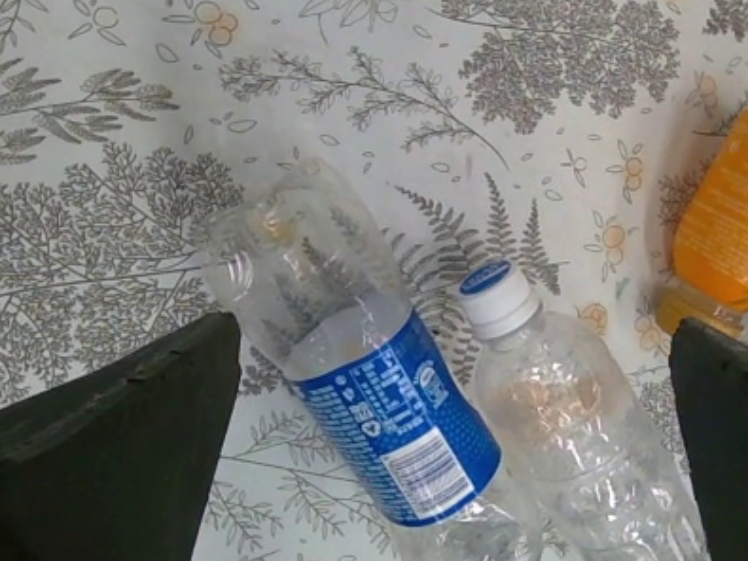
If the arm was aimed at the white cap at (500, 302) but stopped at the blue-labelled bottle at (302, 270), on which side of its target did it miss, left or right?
left

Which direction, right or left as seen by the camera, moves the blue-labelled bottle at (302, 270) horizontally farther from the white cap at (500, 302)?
left

